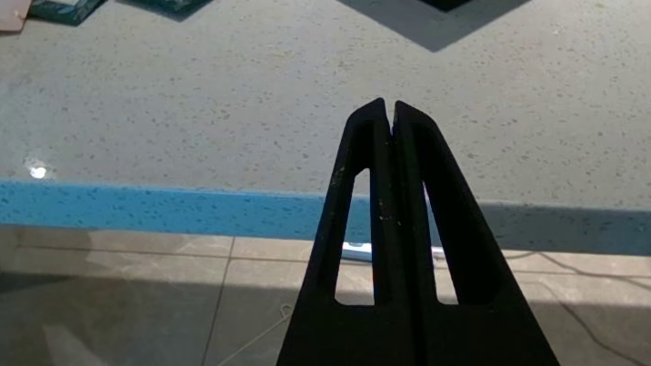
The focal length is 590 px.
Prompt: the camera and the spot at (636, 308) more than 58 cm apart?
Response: Yes.

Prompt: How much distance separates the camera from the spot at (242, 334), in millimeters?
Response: 1326 mm.

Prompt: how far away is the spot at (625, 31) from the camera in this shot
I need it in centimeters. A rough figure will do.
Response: 44 cm.

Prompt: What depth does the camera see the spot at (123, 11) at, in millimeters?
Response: 467 mm.

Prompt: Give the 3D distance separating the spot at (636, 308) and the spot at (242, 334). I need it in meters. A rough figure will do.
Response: 0.86 m.

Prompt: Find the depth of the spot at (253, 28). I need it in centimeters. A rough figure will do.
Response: 45 cm.

